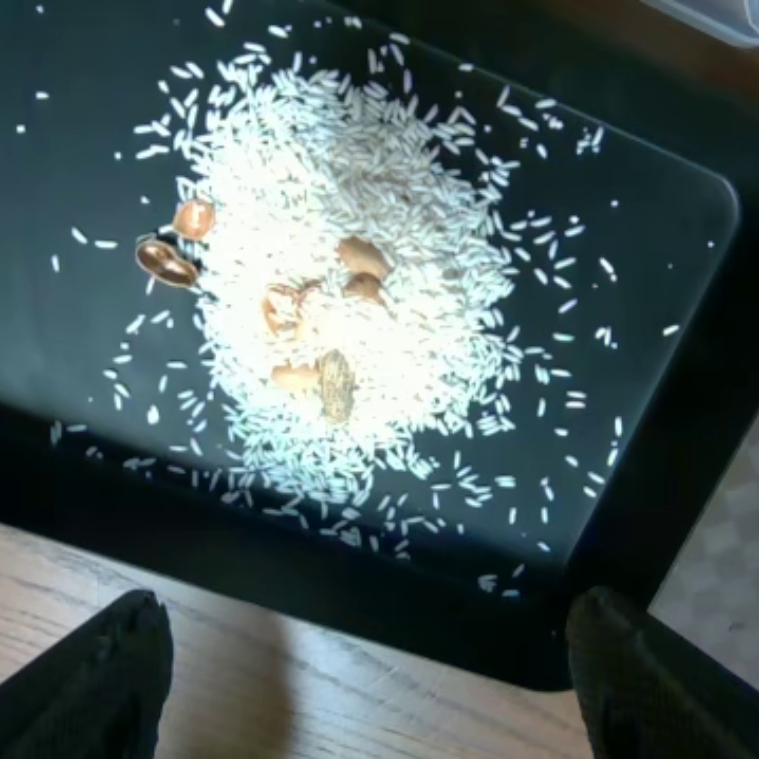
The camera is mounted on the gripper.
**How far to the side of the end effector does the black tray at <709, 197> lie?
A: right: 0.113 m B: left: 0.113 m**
A: right: 0.113 m

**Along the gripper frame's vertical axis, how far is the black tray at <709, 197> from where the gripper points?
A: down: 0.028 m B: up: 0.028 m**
B: up: 0.028 m

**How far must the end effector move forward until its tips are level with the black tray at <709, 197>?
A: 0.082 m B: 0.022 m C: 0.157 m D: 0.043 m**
C: 0.157 m

